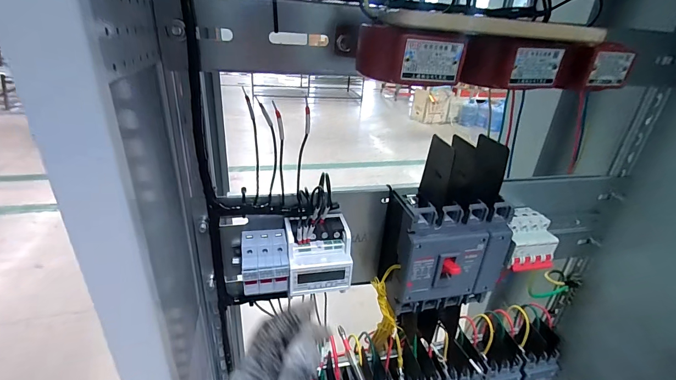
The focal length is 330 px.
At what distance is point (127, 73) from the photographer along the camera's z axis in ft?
1.020

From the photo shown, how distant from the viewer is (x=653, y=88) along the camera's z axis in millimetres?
495

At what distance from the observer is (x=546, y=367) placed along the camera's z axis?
0.626 m

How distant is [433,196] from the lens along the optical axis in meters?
0.411

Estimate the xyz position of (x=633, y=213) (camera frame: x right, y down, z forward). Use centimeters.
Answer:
(48.6, 3.8, 54.9)

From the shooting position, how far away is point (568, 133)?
2.096 ft

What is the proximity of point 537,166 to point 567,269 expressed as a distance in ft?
0.675

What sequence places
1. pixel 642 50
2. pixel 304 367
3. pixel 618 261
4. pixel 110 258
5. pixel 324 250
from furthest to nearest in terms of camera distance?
pixel 618 261, pixel 642 50, pixel 324 250, pixel 304 367, pixel 110 258

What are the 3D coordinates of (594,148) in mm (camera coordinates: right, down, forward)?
(467, -76, 608)

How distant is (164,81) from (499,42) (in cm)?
31.0

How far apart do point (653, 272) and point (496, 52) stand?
52.1cm

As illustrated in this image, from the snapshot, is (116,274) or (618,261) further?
(618,261)

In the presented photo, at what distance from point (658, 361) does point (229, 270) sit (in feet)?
2.307

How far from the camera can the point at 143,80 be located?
1.049 feet

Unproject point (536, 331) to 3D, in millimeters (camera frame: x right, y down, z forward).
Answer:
(368, 264, 621)

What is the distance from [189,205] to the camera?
391mm

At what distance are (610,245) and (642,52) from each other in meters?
0.318

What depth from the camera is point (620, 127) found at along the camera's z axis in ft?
1.812

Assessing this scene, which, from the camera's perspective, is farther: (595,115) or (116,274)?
(595,115)

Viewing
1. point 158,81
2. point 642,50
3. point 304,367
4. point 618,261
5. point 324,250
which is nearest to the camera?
point 304,367

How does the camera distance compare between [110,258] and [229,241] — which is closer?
[110,258]

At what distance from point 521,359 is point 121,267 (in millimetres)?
692

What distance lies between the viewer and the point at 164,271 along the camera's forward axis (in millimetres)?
410
